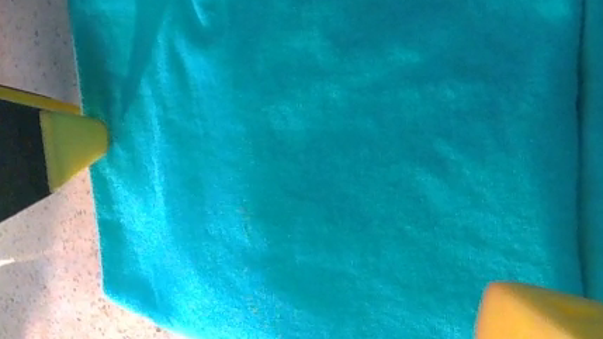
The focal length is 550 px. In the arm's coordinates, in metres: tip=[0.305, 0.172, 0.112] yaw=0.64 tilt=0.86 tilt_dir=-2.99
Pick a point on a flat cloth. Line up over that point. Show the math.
Flat cloth: pixel (360, 45)
Where the gripper would land: (438, 215)
Gap right in the picture: about -0.022 m
Gap up in the picture: about 0.045 m
Picture right, in the arm's axes = (cos(yaw), sin(yaw)) = (cos(0.64), sin(0.64)) = (0.802, 0.597)
Picture up, in the arm's axes = (-sin(yaw), cos(yaw)) = (-0.597, 0.802)
Move = gap right * picture right + gap up * picture up = -0.022 * (0.802, 0.597) + 0.045 * (-0.597, 0.802) = (-0.045, 0.023) m
New position = tip + move = (0.305, 0.172) + (-0.045, 0.023) = (0.260, 0.195) m
Length of the move = sqrt((-0.045)^2 + 0.023^2) = 0.051 m
Already lined up (within 0.02 m)? 0.051 >= 0.02, so no
